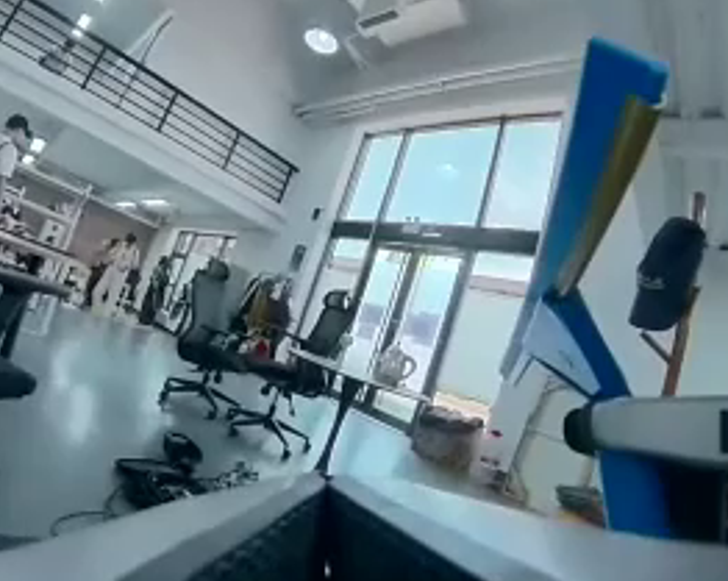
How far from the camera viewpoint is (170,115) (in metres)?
5.438

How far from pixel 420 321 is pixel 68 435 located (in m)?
4.255

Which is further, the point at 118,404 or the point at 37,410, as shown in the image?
the point at 118,404

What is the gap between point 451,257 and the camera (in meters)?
5.337

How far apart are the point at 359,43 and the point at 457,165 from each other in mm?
2526

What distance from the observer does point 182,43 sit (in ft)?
17.652

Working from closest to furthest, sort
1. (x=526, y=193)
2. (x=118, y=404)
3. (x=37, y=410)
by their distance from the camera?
(x=37, y=410)
(x=118, y=404)
(x=526, y=193)

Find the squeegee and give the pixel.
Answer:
(607, 176)

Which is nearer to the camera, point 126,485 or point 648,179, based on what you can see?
point 126,485

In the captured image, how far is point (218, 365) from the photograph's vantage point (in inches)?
114.61

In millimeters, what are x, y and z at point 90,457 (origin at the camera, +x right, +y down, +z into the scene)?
(-1177, 750, 1552)

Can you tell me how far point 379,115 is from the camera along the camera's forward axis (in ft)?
21.108

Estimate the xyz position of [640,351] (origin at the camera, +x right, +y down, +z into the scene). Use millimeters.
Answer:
(2516, 571, 3503)

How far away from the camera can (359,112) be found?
21.545 ft

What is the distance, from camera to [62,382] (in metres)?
2.280

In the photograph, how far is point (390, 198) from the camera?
6.142 meters

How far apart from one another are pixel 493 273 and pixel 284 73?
4892 mm

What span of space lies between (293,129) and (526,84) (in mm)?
4030
